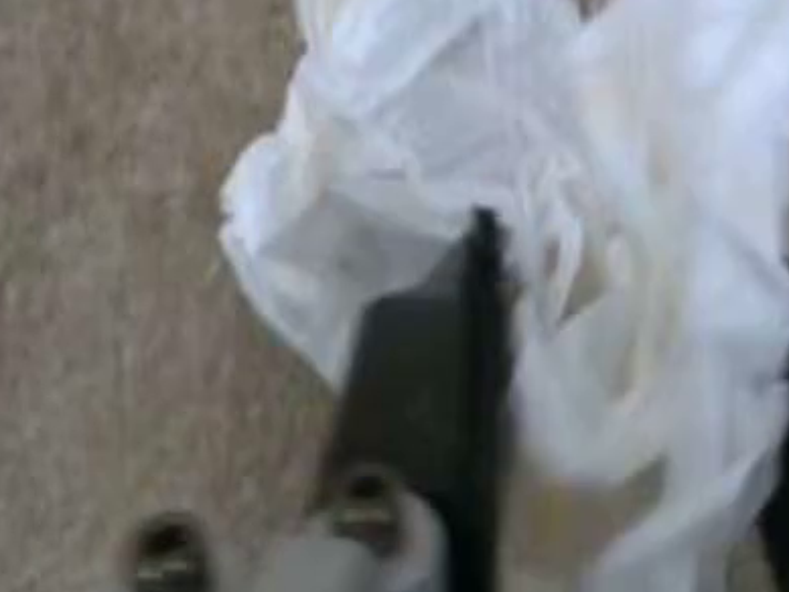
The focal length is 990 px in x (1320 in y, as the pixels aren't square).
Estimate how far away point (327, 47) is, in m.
0.12
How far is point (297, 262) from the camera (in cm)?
12.2
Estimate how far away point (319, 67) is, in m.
0.12
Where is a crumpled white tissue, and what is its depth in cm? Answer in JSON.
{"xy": [568, 159], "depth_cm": 11.7}
